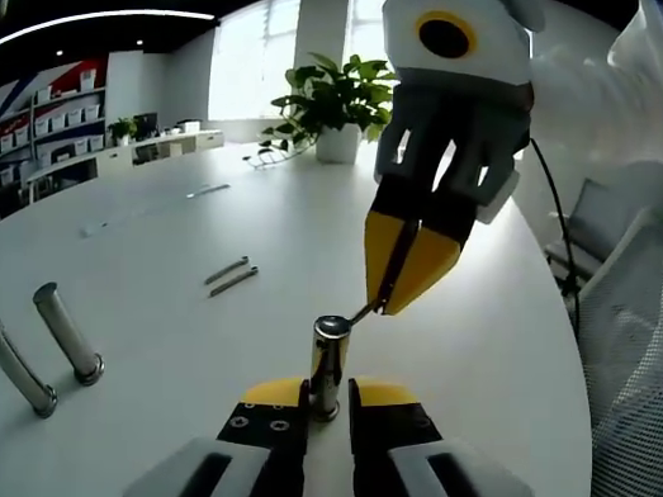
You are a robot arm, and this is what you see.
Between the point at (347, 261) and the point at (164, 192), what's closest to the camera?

point at (347, 261)

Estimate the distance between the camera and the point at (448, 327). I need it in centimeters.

18.7

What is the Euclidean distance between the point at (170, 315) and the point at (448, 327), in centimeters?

21.1

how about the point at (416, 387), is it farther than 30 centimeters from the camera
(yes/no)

No

